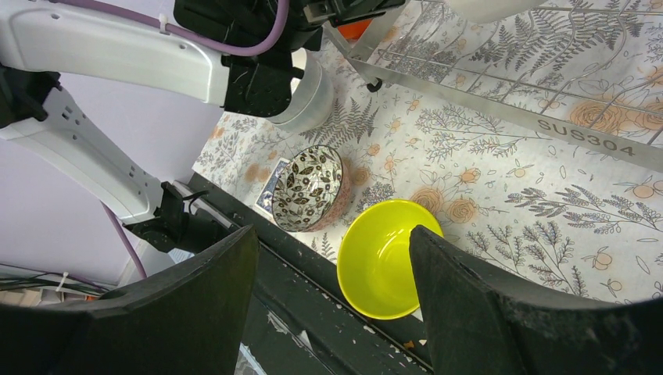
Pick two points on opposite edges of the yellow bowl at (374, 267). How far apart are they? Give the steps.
True span ≈ 11.3 cm
Edge pixels: (366, 315), (404, 200)
Span in pixels = √((404 − 366)² + (315 − 200)²) = 121 px
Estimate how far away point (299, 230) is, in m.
0.392
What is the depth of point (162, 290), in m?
0.078
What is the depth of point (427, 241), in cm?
12.2
